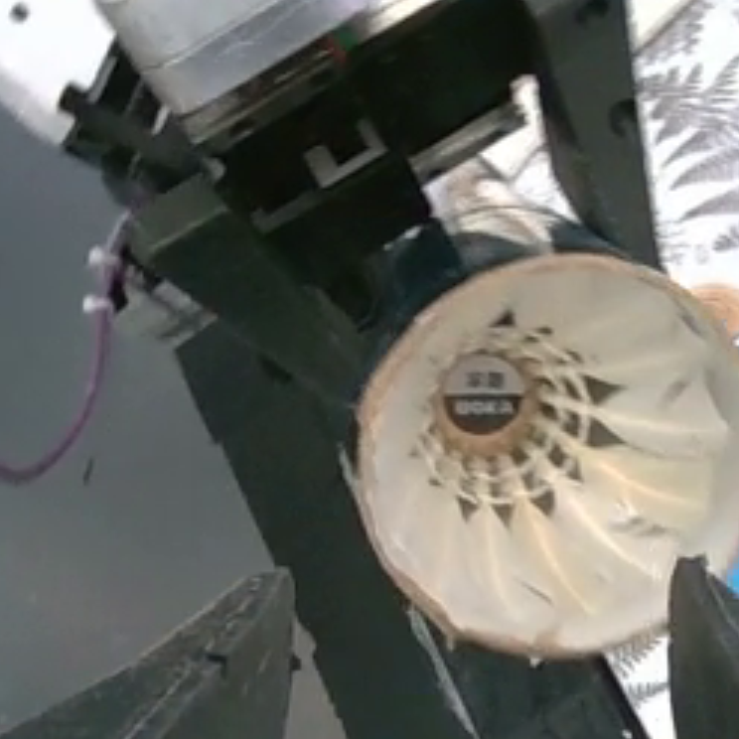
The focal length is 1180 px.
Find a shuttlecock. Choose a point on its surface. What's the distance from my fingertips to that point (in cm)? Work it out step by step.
Where the fingertips would meet: pixel (478, 596), depth ≈ 14.9 cm
Shuttlecock: pixel (564, 448), depth ≈ 19.5 cm
Forward = object depth − fingertip depth = 19.5 − 14.9 = 4.6 cm
Right of the fingertips ≈ 1.4 cm
Down from the fingertips ≈ -1.9 cm
Distance = √(forward² + right² + down²) = √(4.6² + 1.4² + (-1.9)²) = 5.2 cm
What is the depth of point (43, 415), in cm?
64.9
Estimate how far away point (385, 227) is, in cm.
30.3
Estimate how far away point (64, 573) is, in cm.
61.5
